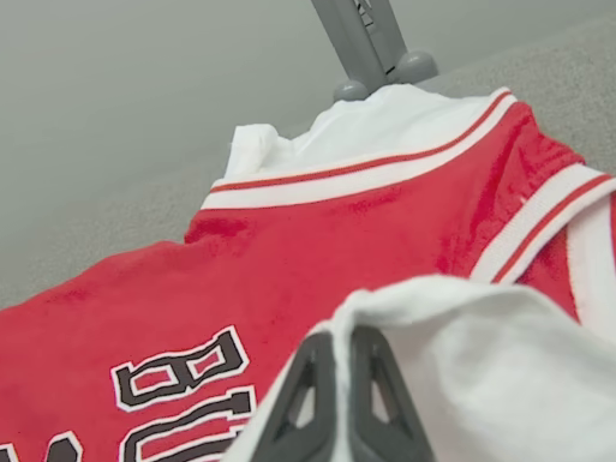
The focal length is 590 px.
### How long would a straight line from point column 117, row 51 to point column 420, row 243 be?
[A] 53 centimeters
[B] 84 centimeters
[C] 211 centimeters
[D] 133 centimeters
[A]

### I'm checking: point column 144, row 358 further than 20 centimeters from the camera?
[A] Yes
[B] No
[A]

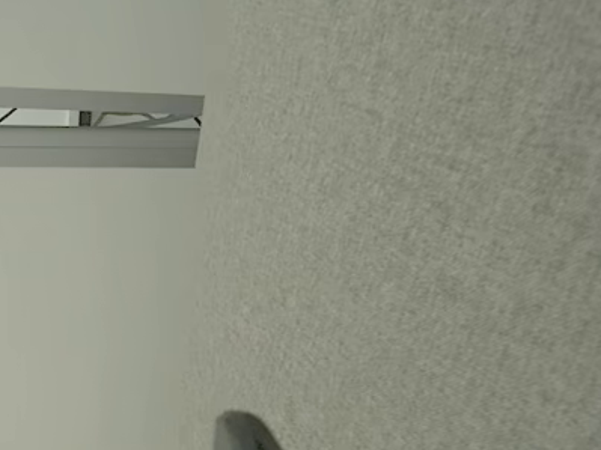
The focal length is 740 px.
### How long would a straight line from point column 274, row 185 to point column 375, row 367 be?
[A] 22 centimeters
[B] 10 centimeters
[B]

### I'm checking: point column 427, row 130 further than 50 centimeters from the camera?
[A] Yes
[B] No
[B]

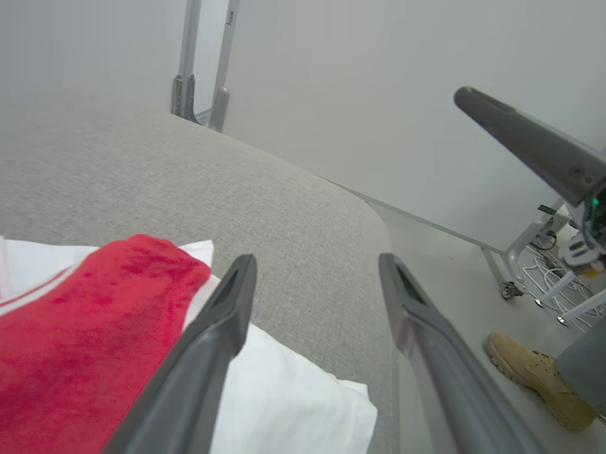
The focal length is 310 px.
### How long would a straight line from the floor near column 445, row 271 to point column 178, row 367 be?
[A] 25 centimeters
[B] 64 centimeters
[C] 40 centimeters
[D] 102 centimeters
[D]

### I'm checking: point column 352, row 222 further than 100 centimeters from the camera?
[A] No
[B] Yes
[A]

